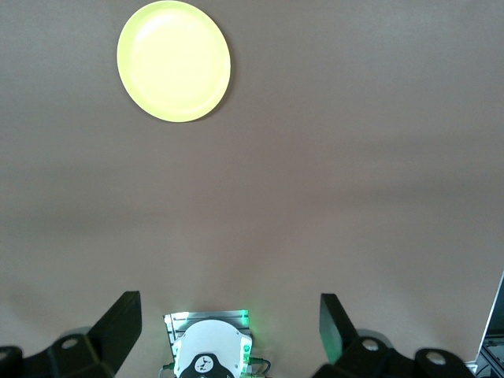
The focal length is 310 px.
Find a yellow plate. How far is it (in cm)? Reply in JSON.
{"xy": [174, 61], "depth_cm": 51.0}
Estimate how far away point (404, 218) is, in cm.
62.8
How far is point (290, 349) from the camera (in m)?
0.758
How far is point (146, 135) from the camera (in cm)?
55.9
